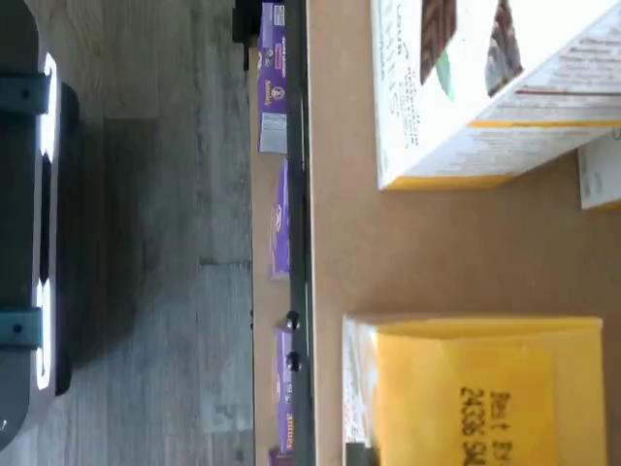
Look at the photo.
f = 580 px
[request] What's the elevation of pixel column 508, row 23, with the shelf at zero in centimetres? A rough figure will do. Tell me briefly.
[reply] Its height is 13 cm.
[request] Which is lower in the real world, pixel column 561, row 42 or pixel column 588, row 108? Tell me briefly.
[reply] Pixel column 588, row 108 is lower.
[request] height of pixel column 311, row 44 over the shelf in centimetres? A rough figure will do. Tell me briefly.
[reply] Its height is 0 cm.
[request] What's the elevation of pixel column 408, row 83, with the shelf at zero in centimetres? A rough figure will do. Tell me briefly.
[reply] It's 5 cm up.
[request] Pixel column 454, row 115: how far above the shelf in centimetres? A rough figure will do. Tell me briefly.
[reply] It's 9 cm up.
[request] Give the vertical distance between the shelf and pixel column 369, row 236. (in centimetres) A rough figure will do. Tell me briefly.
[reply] It's 0 cm up.
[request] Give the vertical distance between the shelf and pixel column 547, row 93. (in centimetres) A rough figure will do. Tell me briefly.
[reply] Its height is 12 cm.
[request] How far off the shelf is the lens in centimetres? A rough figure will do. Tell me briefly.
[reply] It's 24 cm up.
